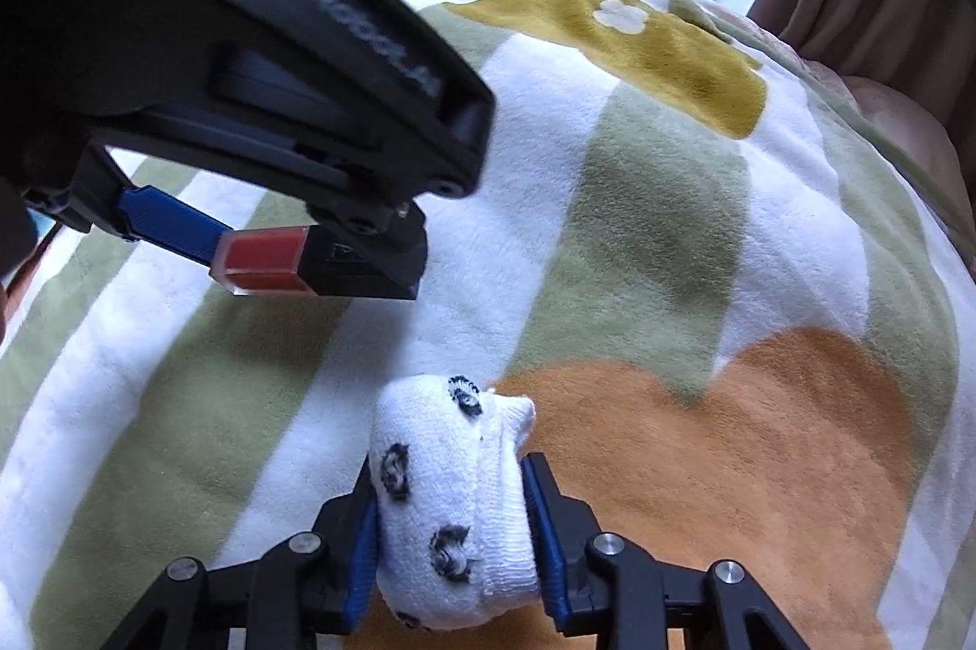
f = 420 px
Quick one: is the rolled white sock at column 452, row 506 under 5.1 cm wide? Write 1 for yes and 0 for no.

1

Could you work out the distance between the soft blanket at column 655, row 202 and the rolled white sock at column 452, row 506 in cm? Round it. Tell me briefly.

Estimated: 14 cm.

